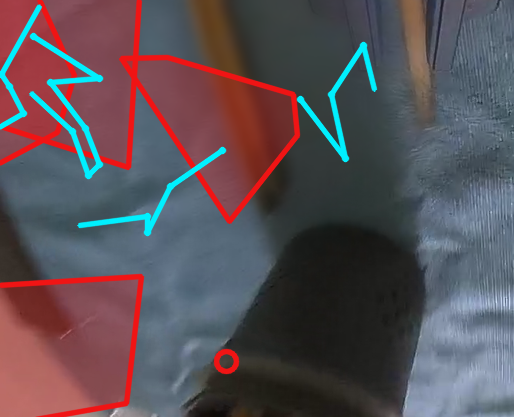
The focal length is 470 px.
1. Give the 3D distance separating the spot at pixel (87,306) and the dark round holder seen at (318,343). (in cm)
around 25.9 centimeters
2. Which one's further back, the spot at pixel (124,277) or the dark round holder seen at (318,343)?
the spot at pixel (124,277)
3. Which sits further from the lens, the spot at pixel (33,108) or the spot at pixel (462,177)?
the spot at pixel (33,108)
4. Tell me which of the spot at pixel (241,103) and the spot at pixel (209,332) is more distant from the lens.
the spot at pixel (209,332)
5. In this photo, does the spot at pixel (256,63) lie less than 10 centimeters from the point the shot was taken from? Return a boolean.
false
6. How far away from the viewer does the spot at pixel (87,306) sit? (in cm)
around 35.9 centimeters
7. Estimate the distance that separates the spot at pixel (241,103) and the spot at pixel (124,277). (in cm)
around 16.8 centimeters
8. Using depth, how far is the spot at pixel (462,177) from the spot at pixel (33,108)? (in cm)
around 24.0 centimeters
